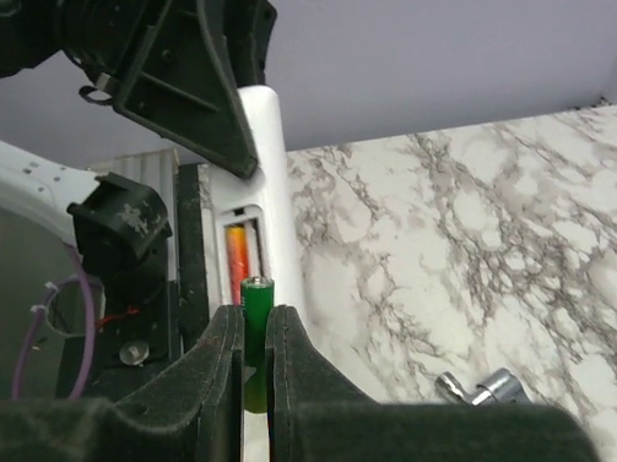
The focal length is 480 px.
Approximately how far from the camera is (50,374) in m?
0.469

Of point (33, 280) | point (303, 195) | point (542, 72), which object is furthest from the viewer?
point (542, 72)

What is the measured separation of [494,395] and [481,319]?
10.7 centimetres

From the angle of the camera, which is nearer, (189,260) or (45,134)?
(189,260)

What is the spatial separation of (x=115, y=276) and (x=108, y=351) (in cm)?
8.2

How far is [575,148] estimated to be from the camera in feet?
2.434

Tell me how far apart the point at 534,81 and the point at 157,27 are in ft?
2.453

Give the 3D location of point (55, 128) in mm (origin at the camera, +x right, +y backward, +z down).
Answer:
(-374, -696, -153)

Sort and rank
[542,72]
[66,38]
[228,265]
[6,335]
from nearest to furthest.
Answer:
[228,265] → [66,38] → [6,335] → [542,72]

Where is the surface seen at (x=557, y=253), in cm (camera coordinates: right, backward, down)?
(29.5, -58.4, 2.7)

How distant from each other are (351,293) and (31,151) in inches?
20.96

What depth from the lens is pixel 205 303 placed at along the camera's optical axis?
54.3 cm

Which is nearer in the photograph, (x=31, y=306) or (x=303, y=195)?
(x=31, y=306)

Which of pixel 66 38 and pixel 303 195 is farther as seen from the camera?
pixel 303 195

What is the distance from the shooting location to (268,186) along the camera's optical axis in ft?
0.786

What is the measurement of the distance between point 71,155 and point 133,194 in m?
0.342

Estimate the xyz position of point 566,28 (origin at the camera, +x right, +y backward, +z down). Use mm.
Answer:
(397, -777, -312)

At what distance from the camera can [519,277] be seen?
558mm

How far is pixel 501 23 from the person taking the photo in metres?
0.745

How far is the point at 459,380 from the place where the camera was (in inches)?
18.21

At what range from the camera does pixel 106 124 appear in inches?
28.07

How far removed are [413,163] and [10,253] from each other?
1.872 feet

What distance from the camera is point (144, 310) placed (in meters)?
0.521
